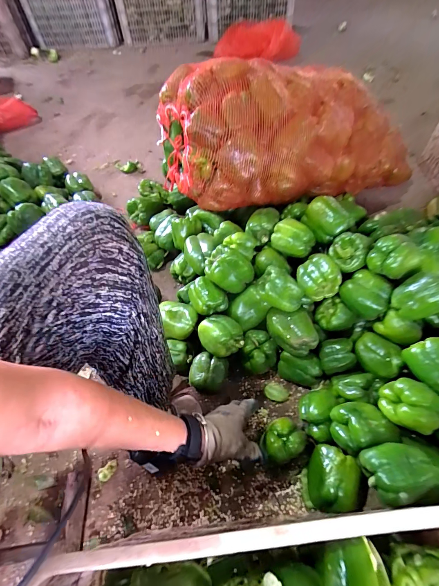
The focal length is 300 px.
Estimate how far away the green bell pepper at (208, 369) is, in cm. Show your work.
Edges: (213, 355), (200, 391)
Actual span ≈ 8.1 cm
Span in pixels = √((213 − 200)² + (391 − 355)²) = 38 px
Depth = focal length × actual span / span in pixels = 300 × 8.1 / 38 = 63.9 cm
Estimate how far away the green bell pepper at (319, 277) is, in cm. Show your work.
Edges: (305, 262), (334, 295)
Actual span ≈ 9.6 cm
Span in pixels = √((334 − 305)² + (295 − 262)²) = 44 px
Depth = focal length × actual span / span in pixels = 300 × 9.6 / 44 = 65.5 cm
